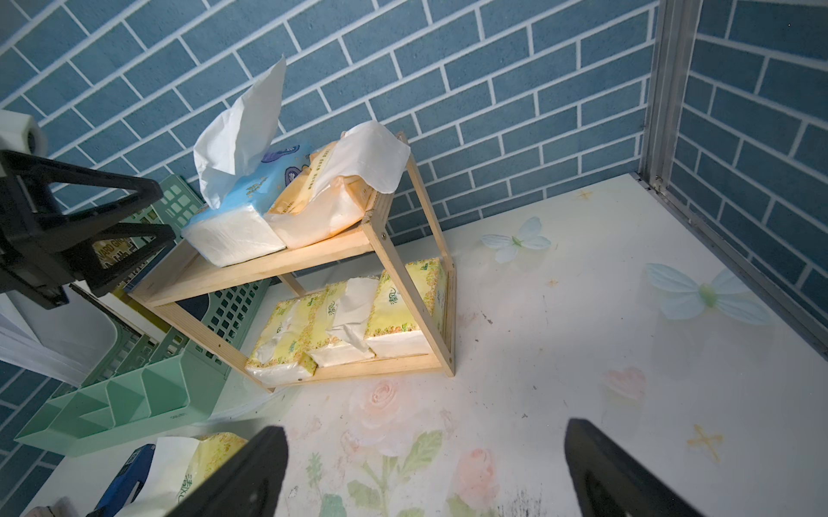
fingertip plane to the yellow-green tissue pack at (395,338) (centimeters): 23
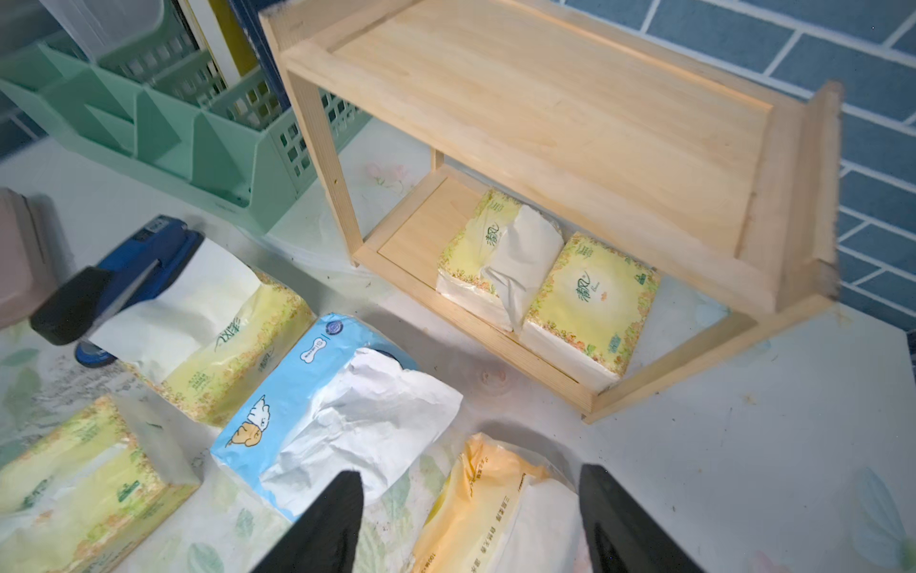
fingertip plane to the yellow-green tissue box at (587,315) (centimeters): 19
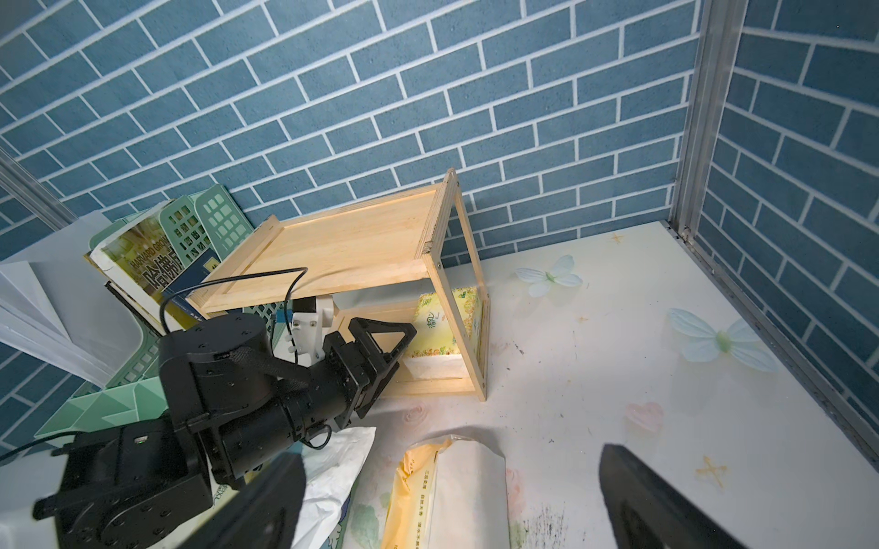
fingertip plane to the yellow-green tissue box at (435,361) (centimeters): 26
